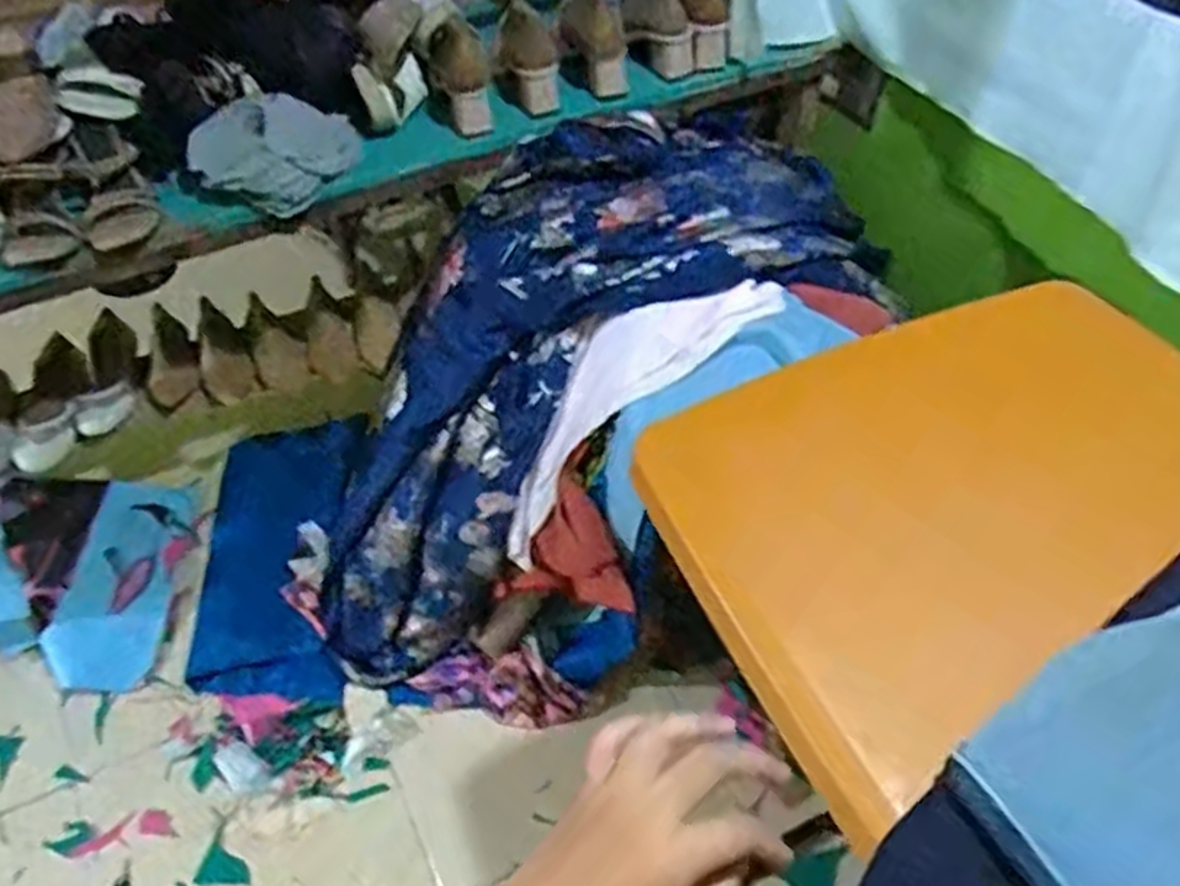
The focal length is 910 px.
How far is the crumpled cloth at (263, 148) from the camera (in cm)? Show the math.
Edges: (198, 125), (337, 176)
Physical size ≈ 18.5 cm
Size in pixels = √((337 − 198)² + (176 − 125)²) = 148 px
Distance from the camera = focal length × physical size / size in pixels = 910 × 18.5 / 148 = 113.8 cm
